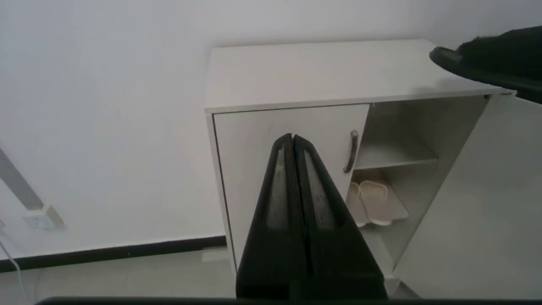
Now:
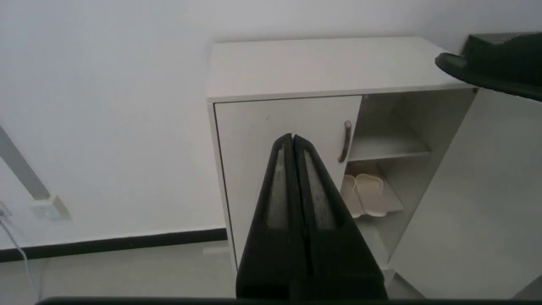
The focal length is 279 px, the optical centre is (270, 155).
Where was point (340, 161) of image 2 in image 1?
[345, 171]
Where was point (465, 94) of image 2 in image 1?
[477, 101]
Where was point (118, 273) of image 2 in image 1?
[115, 283]
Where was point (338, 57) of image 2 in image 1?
[342, 61]
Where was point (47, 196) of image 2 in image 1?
[41, 206]
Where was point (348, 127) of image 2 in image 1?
[354, 136]
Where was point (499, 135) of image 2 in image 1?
[513, 143]
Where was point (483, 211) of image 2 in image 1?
[495, 221]
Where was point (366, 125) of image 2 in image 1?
[373, 134]
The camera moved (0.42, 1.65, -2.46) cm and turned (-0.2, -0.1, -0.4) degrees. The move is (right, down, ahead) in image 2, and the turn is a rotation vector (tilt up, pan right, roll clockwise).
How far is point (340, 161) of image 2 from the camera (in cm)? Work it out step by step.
Match in image 1: (345, 171)
Lens distortion: small
Without the rotation = (345, 171) rotated by (0.2, 0.1, 0.4) degrees = (345, 171)
Shift in y = 171 - 161 = 10 px
Pixels from centre = 171 - 155 = 16 px
Depth = (focal length * move down - pixels from centre * move ahead) / shift = (279 * 1.65 - 16 * (-2.46)) / 10 = (460.35 - (-39.36)) / 10 = 499.71 / 10 = 50.0 cm
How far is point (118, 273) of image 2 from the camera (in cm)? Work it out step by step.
Match in image 1: (115, 283)
Lens distortion: small
Without the rotation = (115, 283) rotated by (0.2, 0.1, 0.4) degrees = (115, 281)
Shift in y = 281 - 273 = 8 px, too small to triangulate
Estimated depth ≈ 92.6 cm
